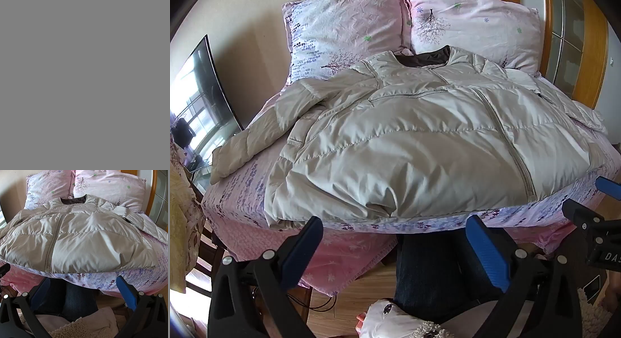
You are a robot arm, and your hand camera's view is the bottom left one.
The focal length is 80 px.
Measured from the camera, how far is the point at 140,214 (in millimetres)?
376

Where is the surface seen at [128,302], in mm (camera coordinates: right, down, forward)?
(47, 50, 62)

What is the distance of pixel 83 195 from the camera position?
41.5 cm

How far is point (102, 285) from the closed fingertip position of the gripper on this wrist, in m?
0.079

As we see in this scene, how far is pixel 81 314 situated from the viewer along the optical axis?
233 mm

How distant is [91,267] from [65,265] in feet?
0.117

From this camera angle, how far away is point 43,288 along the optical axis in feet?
0.250

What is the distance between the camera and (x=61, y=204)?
0.352 m

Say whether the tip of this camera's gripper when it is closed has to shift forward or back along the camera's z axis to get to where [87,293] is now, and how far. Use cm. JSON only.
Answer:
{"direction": "forward", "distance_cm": 17.2}

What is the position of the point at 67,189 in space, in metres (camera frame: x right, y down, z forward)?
(-0.112, -0.449, 0.406)

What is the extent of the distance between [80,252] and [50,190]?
1.801 ft

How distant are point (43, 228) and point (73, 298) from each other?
278mm

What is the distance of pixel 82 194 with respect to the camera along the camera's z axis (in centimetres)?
41.3

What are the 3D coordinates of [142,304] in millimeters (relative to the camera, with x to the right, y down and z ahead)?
(50, 43, 43)

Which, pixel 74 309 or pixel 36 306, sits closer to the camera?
pixel 36 306

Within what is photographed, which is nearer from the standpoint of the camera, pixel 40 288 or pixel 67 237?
pixel 40 288

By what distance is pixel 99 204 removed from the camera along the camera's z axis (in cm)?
37.8

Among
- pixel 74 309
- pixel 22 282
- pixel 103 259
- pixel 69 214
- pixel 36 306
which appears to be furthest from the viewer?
pixel 22 282

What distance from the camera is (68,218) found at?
0.145 metres

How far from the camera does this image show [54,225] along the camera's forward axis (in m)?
0.136

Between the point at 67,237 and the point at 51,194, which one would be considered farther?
the point at 51,194

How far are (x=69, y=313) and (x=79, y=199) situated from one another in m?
0.605

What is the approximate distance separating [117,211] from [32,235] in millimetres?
360

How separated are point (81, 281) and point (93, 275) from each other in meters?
0.042

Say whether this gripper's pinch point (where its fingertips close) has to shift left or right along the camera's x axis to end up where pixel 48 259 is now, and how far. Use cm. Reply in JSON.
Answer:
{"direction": "left", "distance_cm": 4.9}

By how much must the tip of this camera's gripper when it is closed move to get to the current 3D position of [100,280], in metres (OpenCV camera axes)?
(0.038, 0.021, 0.035)

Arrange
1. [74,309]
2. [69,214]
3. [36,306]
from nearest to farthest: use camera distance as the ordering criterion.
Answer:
[36,306] → [69,214] → [74,309]
